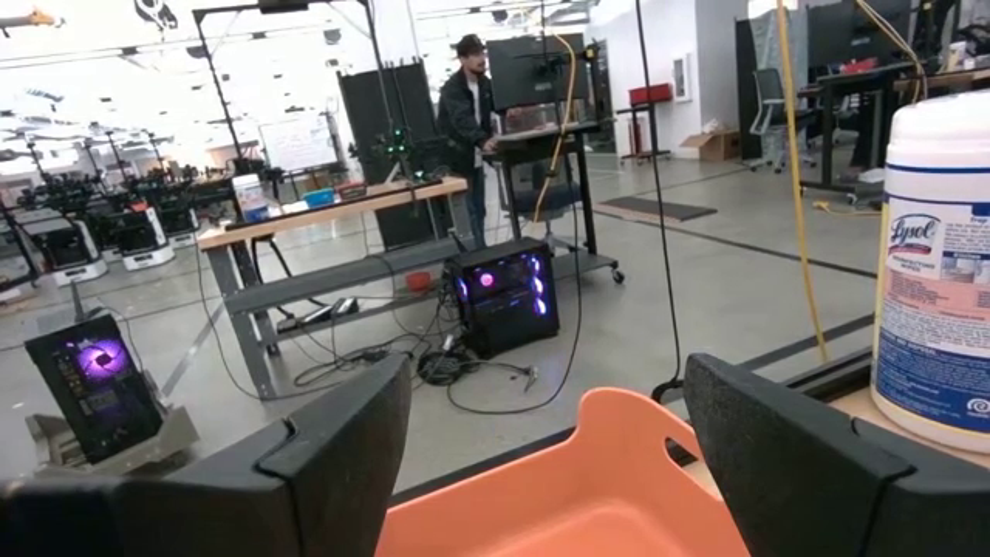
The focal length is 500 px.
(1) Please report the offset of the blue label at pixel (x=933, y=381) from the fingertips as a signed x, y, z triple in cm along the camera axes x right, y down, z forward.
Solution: (22.8, 3.4, 16.2)
